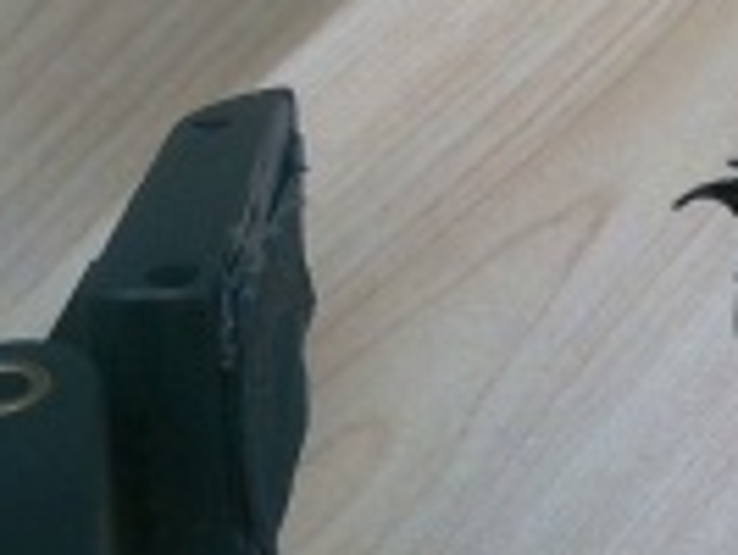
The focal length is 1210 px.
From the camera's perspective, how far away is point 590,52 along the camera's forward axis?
7.46 inches

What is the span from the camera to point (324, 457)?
0.171m

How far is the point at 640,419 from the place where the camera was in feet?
0.587

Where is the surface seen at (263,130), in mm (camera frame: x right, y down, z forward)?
(-9, -13, 105)

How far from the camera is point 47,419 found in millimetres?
74

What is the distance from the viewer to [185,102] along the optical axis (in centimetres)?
17.9

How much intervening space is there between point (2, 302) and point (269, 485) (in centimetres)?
9.1

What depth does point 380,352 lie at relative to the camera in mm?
176

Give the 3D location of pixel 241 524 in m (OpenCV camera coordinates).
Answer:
(-0.009, 0.017, 0.085)

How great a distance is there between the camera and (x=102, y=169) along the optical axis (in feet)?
0.574

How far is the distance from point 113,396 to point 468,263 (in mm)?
104

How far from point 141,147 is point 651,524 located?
92mm

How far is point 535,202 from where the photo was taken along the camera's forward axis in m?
0.183

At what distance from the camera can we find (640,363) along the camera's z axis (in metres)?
0.181

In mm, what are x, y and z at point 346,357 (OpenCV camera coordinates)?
(-3, 11, 175)
